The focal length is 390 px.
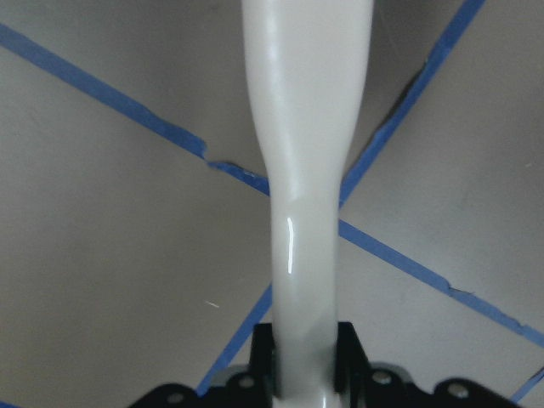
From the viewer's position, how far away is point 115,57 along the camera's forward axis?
0.659ft

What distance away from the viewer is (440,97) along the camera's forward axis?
221 millimetres

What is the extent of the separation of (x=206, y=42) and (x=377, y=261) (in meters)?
0.171

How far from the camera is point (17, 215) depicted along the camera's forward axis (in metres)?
0.228

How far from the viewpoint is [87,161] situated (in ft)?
0.721

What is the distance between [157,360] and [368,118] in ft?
0.711

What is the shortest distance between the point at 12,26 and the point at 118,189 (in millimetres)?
95

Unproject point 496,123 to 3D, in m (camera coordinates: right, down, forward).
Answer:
(0.130, -0.046, 0.233)

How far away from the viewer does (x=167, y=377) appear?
0.931ft

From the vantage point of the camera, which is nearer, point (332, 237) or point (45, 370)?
point (332, 237)

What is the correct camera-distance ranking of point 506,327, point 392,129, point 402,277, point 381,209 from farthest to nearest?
1. point 506,327
2. point 402,277
3. point 381,209
4. point 392,129

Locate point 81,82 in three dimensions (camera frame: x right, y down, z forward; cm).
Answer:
(-10.2, -6.2, 20.4)

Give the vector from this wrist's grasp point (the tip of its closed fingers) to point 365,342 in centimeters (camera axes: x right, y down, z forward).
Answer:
(5.4, 4.4, 12.9)

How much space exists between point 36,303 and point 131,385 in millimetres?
90

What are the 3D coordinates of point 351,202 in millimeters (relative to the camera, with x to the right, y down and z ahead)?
(46, 1, 244)

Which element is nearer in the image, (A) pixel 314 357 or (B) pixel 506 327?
(A) pixel 314 357

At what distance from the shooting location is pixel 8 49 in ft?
0.640

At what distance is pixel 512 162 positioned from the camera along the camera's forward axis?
245 millimetres

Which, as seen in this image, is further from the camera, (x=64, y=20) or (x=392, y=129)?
(x=392, y=129)

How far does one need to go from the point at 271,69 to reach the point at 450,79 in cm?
13.7

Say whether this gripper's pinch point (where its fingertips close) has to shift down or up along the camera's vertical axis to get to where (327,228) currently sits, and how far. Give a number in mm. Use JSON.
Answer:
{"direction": "up", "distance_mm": 51}

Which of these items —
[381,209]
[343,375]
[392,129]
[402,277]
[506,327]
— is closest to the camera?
[343,375]

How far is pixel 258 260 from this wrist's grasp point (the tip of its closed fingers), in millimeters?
100

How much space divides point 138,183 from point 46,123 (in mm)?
56

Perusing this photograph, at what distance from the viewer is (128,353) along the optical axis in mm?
272

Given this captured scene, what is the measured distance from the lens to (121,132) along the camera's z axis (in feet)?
0.707

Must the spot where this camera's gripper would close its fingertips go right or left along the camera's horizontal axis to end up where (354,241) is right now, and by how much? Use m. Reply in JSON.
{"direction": "right", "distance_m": 0.039}
